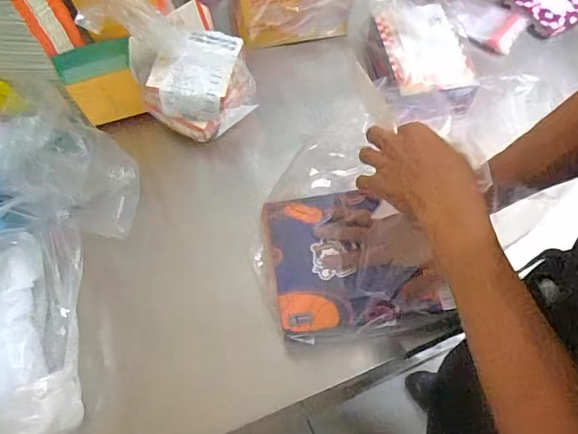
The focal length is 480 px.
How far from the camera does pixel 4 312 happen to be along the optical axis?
0.610 meters

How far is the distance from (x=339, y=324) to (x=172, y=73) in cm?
39.6

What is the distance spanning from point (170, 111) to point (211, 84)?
0.230 feet

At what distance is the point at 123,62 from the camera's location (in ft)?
2.191

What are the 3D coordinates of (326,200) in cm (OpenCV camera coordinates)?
(4.7, -2.1, 61.5)

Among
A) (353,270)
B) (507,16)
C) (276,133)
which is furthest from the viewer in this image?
(507,16)

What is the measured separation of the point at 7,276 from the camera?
2.054 ft

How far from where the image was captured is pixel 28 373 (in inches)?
22.58

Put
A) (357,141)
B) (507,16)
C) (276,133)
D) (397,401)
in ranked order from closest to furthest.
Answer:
(357,141)
(276,133)
(507,16)
(397,401)

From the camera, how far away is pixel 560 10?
79.9 cm

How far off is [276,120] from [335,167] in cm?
14.7

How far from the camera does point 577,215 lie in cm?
43.8

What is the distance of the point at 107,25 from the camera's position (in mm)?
597

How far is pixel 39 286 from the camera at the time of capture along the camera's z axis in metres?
0.614

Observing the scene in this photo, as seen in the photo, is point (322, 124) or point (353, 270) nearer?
point (353, 270)

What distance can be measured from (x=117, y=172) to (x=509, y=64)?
0.626 metres

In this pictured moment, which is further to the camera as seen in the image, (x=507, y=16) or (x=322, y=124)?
(x=507, y=16)

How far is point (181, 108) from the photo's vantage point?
2.176ft

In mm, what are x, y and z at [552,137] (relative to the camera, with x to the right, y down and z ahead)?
(243, -73, 445)

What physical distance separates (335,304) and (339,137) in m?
0.228

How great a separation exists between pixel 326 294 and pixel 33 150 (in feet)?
1.432

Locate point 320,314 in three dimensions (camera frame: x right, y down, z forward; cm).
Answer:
(3.6, 11.0, 54.4)
